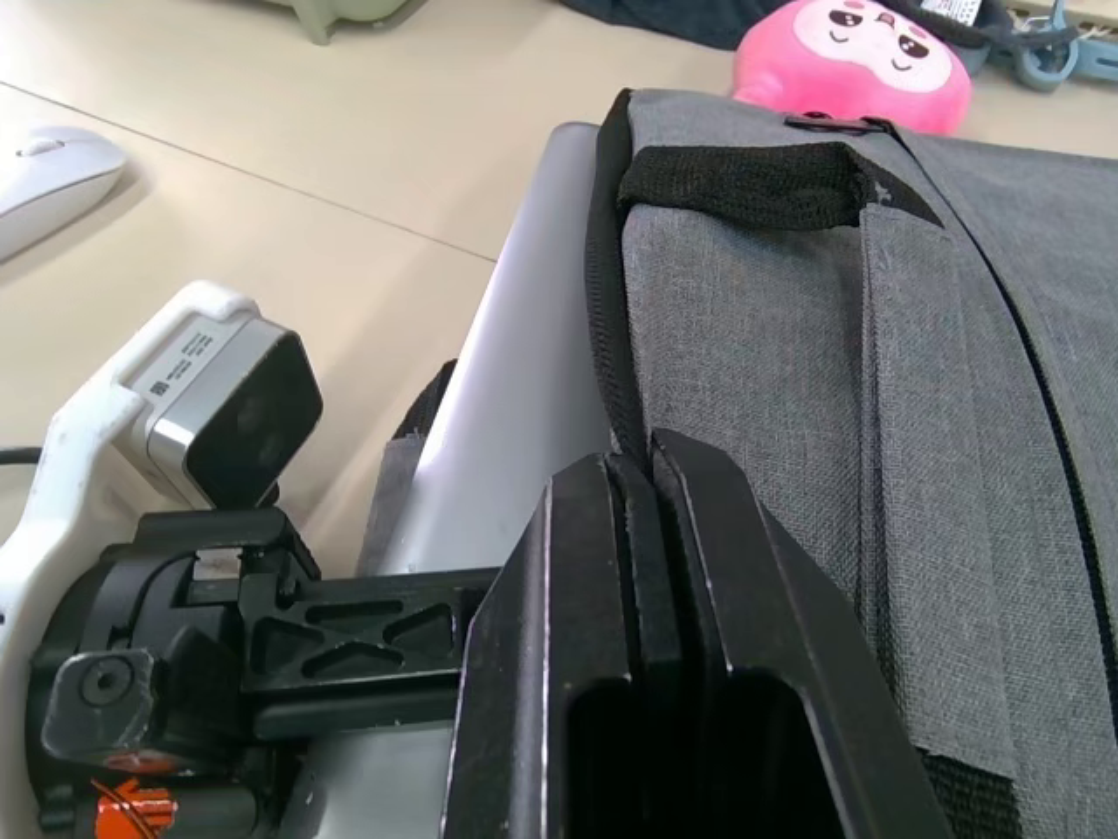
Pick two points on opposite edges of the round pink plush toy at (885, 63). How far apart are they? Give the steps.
Actual size ≈ 9.4 cm
Edge pixels: (741, 43), (968, 76)
Size in pixels = √((968 - 741)² + (76 - 43)²) = 229 px
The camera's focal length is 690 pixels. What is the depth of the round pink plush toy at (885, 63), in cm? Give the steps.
Depth = focal length · actual size / size in pixels = 690 · 9.4 / 229 = 28.3 cm
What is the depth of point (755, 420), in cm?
11.2
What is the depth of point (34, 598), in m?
0.109
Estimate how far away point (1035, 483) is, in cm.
10.9
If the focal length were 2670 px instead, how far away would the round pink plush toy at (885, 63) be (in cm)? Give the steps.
Depth = focal length · actual size / size in pixels = 2670 · 9.4 / 229 = 109.6 cm
